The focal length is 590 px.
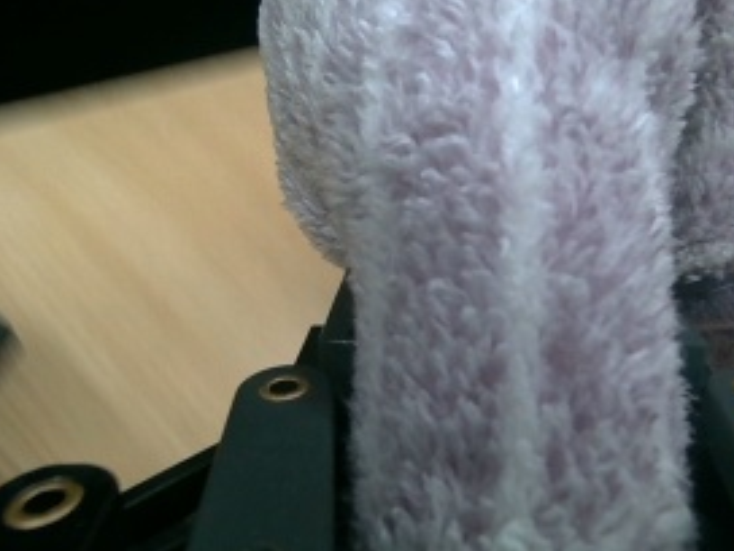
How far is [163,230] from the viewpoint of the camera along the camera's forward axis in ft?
0.820

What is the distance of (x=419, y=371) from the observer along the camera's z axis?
64 millimetres

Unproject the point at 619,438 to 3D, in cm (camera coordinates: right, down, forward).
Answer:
(2.7, 1.7, 6.0)

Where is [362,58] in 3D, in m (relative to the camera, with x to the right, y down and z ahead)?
(0.000, -0.027, 0.073)

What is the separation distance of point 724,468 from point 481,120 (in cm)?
4.8

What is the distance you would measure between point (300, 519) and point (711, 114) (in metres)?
0.077

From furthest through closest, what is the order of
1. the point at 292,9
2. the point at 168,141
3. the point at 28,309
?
the point at 168,141
the point at 28,309
the point at 292,9

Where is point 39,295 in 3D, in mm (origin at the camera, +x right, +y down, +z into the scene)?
(-114, 7, 222)

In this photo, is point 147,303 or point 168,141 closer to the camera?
point 147,303

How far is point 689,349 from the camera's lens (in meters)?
0.073

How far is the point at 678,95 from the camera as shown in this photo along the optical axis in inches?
2.95

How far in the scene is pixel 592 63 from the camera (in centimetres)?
6.7

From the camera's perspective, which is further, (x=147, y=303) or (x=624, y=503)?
(x=147, y=303)

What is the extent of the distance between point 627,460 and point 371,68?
5.4cm

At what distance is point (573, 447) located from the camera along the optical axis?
0.193 ft

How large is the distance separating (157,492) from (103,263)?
0.183 m

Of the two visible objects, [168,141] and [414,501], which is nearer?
[414,501]

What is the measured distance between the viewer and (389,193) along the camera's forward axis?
69 mm

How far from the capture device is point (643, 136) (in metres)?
0.068

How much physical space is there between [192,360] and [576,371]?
17.2 cm

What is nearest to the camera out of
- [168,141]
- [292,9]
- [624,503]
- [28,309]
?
[624,503]

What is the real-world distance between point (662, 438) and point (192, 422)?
0.162 metres

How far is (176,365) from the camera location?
20.8 centimetres
